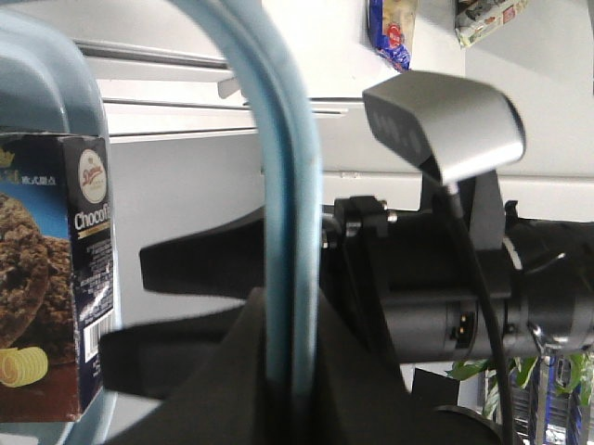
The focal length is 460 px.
The camera is separated from pixel (401, 322) by 16.9 centimetres.
Of pixel (322, 285) and pixel (99, 264), the one farther from the camera is pixel (99, 264).
Pixel (460, 362) sits 18.5 centimetres from the camera.
The estimated depth of pixel (89, 264) from the camera is 20.2 centimetres.
Depth-wise, of pixel (505, 103) and pixel (376, 173), the nearer is pixel (505, 103).
The actual distance between pixel (505, 103) and pixel (89, 264) is close to 17.3 centimetres.
